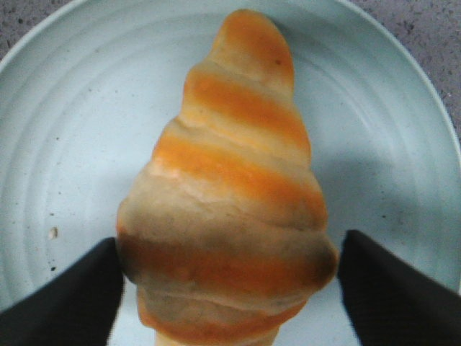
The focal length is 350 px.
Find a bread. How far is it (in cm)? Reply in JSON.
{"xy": [226, 249], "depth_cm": 11.1}
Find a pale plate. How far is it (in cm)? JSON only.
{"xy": [91, 82], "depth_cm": 14.5}
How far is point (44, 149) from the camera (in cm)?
14.3
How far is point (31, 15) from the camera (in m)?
0.147
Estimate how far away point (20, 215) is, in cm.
14.1
